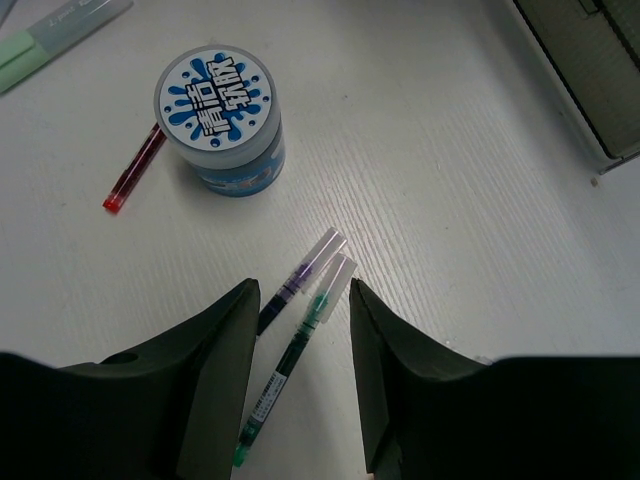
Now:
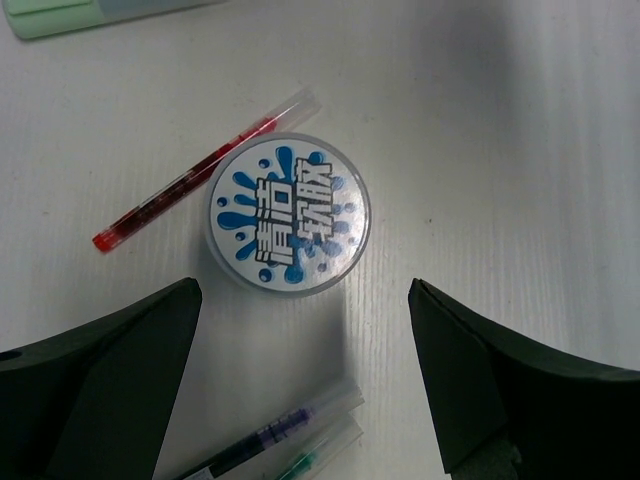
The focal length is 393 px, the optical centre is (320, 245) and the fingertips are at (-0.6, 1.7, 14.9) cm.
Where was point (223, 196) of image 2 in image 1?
[167, 105]
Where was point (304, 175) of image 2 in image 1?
[216, 71]
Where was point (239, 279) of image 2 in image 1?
[199, 152]
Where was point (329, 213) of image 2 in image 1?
[242, 88]
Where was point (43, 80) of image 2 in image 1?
[23, 116]
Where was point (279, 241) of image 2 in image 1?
[216, 118]
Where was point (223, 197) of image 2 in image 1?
[167, 106]
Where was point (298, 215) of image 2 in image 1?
[222, 97]
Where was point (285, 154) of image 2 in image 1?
[197, 63]
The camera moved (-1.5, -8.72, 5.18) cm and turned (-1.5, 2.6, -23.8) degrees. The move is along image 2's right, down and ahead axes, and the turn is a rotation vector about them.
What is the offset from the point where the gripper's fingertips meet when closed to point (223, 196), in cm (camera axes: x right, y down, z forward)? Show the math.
In image 1: (167, 105)
Lens distortion: small
Corrected for the turn = (167, 105) rotated by (1.5, -2.6, 23.8) degrees = (219, 36)
Parallax in y = 36 - 196 = -160 px
Pixels from centre = 36 - 245 = -209 px
Depth = (focal length * move down - pixels from centre * move ahead) / parallax = (393 * (-8.72) - (-209) * 5.18) / (-160) = (-3426.96 - (-1082.62)) / (-160) = -2344.34 / (-160) = 14.7 cm
Right of the camera = (x - centre x) * depth / focal length = (223 - 320) * 14.7 / 393 = -3.6 cm
Down from the camera = (y - centre y) * depth / focal length = (196 - 245) * 14.7 / 393 = -1.8 cm
Offset = (right, down, depth) - fingertips = (-3.6, -1.8, 14.7) - (-0.6, 1.7, 14.9) = (-3.0, -3.5, -0.2) cm
Between the fingers? no
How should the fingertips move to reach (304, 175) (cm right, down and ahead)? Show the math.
In image 1: (216, 71)
Lens distortion: small
Corrected for the turn = (216, 71) rotated by (1.5, -2.6, 23.8) degrees = (279, 26)
Parallax in y = 26 - 175 = -149 px
Pixels from centre = 26 - 245 = -219 px
Depth = (focal length * move down - pixels from centre * move ahead) / parallax = (393 * (-8.72) - (-219) * 5.18) / (-149) = (-3426.96 - (-1134.42)) / (-149) = -2292.54 / (-149) = 15.4 cm
Right of the camera = (x - centre x) * depth / focal length = (304 - 320) * 15.4 / 393 = -0.6 cm
Down from the camera = (y - centre y) * depth / focal length = (175 - 245) * 15.4 / 393 = -2.7 cm
Offset = (right, down, depth) - fingertips = (-0.6, -2.7, 15.4) - (-0.6, 1.7, 14.9) = (0.0, -4.4, 0.5) cm
Between the fingers? no
